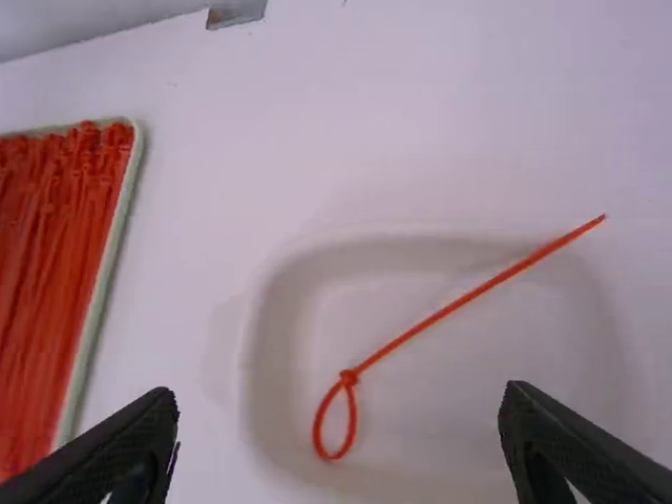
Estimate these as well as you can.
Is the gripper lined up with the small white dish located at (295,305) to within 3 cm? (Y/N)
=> N
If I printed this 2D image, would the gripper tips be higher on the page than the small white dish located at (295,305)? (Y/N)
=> N
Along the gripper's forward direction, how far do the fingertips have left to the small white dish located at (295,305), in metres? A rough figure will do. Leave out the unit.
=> 0.15
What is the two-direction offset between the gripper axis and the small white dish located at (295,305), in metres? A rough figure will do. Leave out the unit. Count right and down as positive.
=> (-0.03, 0.07)
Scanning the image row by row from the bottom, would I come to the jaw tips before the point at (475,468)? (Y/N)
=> N
